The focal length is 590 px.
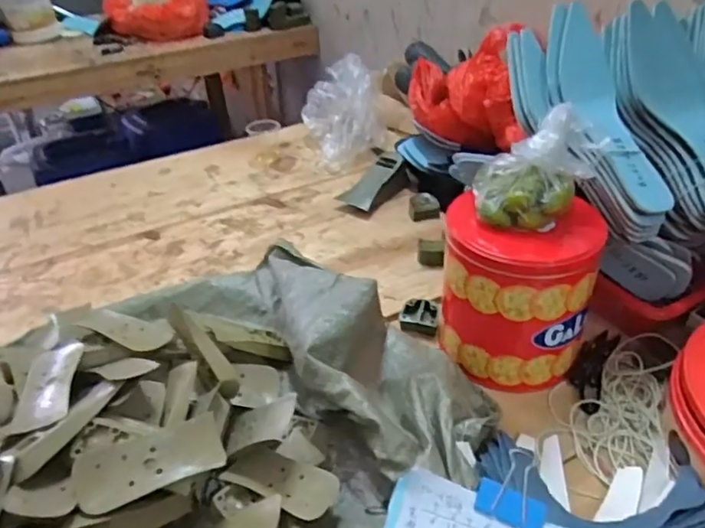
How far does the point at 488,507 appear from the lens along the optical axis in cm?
43.9

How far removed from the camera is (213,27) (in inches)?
71.19

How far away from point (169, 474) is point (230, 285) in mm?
311

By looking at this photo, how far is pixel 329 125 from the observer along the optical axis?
1.093 m

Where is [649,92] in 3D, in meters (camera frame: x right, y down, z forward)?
(0.309, -0.179, 0.614)

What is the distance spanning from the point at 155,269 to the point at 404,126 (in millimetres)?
547

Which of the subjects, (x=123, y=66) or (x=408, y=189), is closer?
(x=408, y=189)

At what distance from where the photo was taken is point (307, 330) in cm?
55.4

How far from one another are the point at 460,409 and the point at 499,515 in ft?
0.385

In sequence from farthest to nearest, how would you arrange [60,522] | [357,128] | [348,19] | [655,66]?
[348,19]
[357,128]
[655,66]
[60,522]

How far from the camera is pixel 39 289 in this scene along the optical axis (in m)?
0.798

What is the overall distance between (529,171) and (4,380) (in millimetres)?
516

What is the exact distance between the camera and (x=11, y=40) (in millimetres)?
1813

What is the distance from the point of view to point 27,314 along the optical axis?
758 mm

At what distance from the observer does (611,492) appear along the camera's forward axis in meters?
0.508

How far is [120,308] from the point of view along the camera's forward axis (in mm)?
709

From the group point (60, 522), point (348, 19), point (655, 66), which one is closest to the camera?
point (60, 522)

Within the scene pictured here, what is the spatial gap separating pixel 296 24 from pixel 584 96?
151.3 cm

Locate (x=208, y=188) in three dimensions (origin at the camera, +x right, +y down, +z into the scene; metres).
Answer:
(-0.247, -0.130, 1.012)

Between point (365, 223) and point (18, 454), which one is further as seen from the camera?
point (365, 223)

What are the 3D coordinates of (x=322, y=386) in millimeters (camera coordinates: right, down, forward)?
(-26, 108, 520)

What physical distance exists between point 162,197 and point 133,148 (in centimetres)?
113.3
